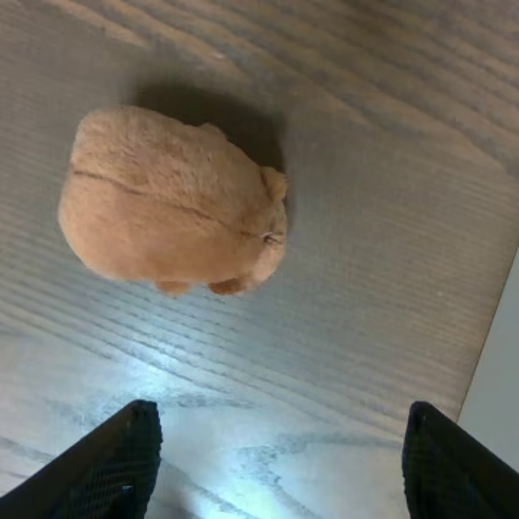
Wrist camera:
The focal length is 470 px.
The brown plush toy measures 4.0 inches across.
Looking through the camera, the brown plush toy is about 7.4 inches away.
